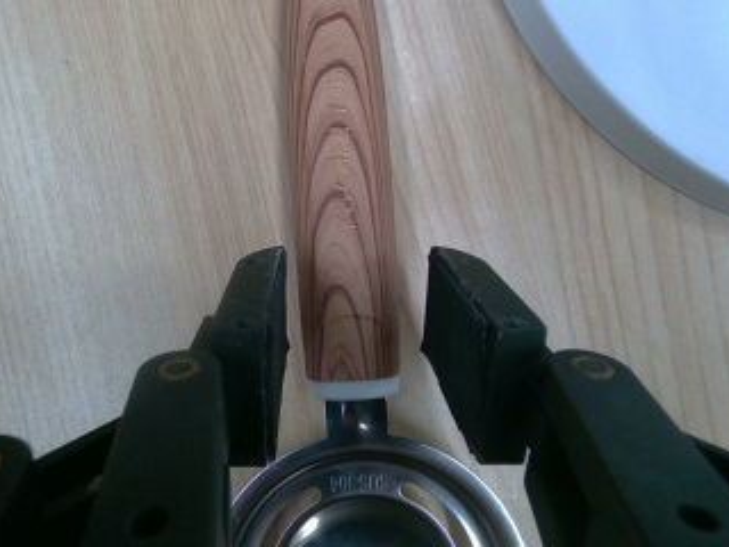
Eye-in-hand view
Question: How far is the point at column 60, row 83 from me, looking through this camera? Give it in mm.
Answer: 119 millimeters

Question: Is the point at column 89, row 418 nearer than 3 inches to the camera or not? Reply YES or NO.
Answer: NO

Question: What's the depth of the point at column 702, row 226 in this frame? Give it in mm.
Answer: 134 millimeters

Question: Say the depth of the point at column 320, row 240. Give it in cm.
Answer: 10.6 centimeters

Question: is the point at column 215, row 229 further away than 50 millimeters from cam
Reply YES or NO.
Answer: YES

